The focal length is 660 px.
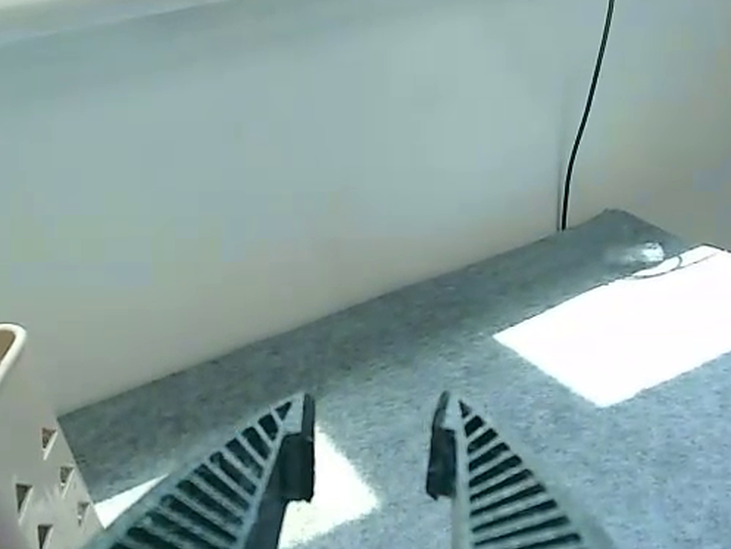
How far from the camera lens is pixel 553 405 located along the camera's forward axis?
0.384 meters

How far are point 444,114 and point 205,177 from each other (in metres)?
0.190

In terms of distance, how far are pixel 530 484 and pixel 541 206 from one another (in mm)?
513

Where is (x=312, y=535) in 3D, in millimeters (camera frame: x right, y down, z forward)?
(-26, 128, 324)

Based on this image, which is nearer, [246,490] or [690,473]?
[246,490]

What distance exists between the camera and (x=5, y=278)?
0.420 metres

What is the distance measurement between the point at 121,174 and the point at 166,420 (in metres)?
0.163

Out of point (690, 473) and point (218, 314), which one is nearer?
point (690, 473)

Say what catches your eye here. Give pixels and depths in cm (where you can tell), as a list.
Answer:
- dark cable [597,64]
- white wall [311,155]: 47.9 cm

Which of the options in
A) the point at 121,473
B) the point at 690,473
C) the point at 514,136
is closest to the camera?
the point at 690,473

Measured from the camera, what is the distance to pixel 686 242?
535mm

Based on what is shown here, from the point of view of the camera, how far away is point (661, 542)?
0.288 m

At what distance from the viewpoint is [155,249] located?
0.455 m

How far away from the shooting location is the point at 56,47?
0.386 m

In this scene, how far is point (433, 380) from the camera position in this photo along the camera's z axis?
426mm

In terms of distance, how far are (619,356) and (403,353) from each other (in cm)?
13.9

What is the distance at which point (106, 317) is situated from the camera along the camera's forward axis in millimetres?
456

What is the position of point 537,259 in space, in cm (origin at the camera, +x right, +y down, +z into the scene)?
(14.4, -1.2, 55.7)
